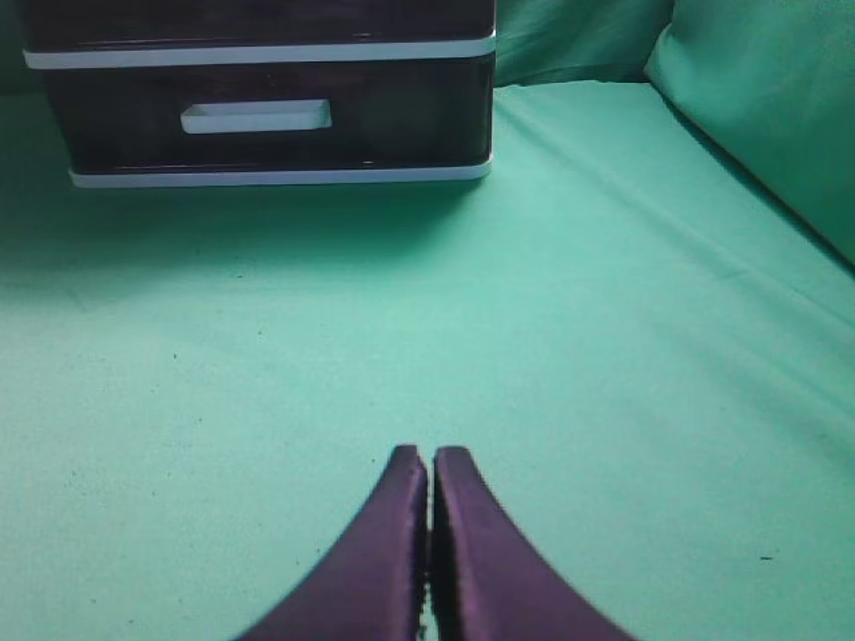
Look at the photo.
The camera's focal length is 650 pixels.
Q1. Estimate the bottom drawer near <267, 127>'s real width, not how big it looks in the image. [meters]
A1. 0.089 meters

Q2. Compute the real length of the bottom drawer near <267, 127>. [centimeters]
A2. 33.4 centimeters

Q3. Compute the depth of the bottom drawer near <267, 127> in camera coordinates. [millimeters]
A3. 463 millimeters

